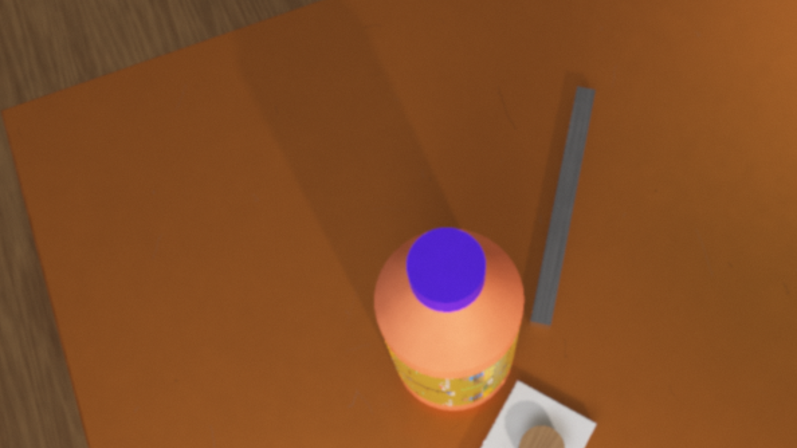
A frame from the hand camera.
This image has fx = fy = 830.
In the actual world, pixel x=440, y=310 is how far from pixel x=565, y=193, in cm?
17.4
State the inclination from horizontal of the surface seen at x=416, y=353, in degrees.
57
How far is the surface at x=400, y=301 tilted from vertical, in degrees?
33
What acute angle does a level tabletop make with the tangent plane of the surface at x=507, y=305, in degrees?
57
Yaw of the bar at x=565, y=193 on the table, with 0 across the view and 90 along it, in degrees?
76
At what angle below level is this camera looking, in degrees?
68
